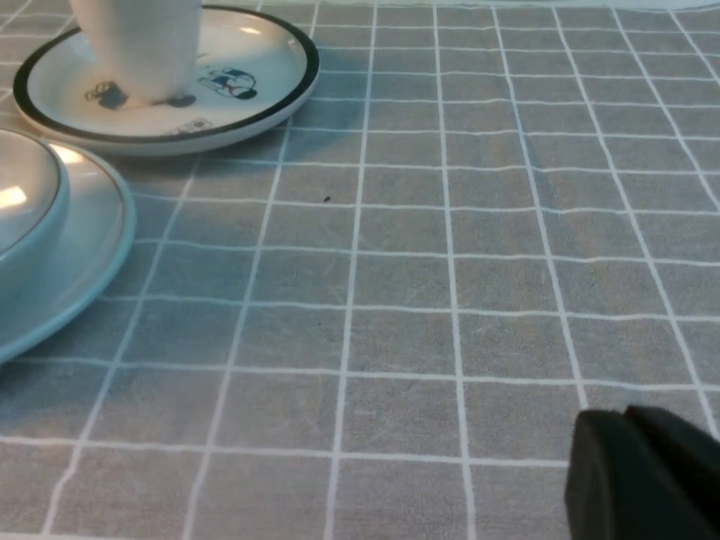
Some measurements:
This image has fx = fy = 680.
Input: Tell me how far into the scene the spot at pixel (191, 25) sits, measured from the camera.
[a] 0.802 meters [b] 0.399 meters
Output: b
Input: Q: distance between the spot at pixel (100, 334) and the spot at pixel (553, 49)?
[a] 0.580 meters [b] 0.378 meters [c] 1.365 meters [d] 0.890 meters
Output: b
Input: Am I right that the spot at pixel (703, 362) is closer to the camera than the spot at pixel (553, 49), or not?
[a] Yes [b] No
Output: a
